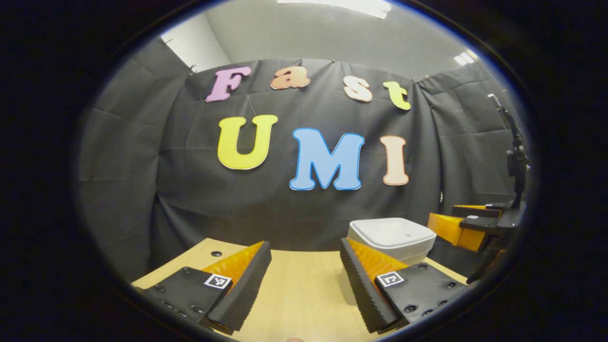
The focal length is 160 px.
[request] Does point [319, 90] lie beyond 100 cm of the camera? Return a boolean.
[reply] false
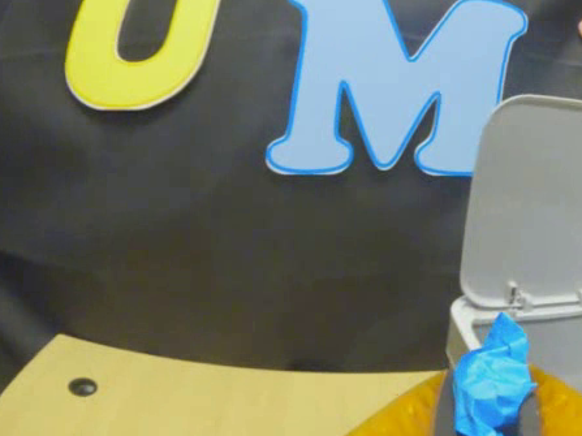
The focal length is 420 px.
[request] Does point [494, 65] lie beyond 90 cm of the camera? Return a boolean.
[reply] false
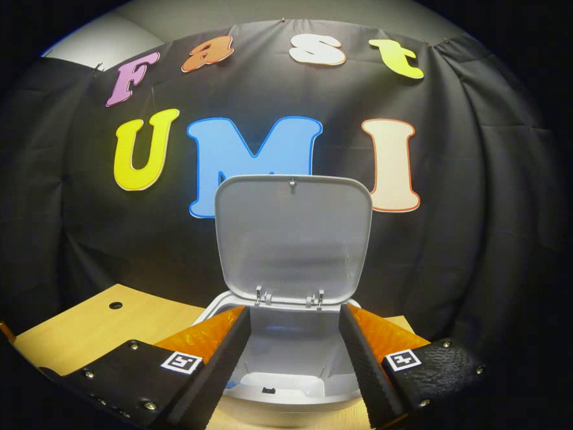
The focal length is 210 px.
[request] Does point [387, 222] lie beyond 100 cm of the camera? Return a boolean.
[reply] false
